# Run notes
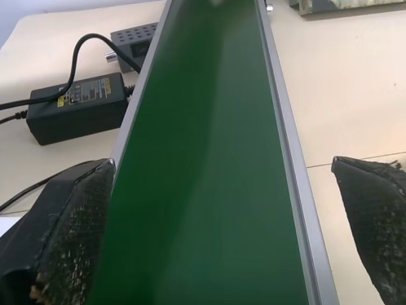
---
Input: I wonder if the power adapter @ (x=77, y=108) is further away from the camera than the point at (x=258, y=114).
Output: yes
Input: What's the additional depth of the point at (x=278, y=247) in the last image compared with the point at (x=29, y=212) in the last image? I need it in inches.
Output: 2.1 in
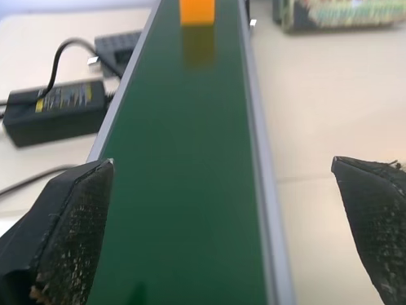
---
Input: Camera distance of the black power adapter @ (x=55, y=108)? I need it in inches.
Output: 11.5 in
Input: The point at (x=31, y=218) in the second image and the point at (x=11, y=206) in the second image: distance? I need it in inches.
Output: 8.7 in
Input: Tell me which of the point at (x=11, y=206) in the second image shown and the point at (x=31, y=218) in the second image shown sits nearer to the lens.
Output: the point at (x=31, y=218) in the second image shown
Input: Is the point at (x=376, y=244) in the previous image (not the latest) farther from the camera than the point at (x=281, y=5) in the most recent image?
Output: no
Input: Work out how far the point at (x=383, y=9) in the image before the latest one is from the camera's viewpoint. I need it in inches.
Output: 17.7 in
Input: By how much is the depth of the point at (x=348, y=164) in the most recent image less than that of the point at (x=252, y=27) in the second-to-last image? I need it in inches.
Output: 6.5 in
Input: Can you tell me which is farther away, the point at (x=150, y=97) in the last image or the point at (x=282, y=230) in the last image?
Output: the point at (x=150, y=97) in the last image
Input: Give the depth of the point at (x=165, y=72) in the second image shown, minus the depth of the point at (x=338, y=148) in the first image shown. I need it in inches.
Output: -1.4 in
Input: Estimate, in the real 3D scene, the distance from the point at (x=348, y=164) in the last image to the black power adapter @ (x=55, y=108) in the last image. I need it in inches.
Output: 10.6 in
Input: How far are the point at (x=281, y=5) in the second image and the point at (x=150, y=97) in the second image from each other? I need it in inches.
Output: 13.6 in
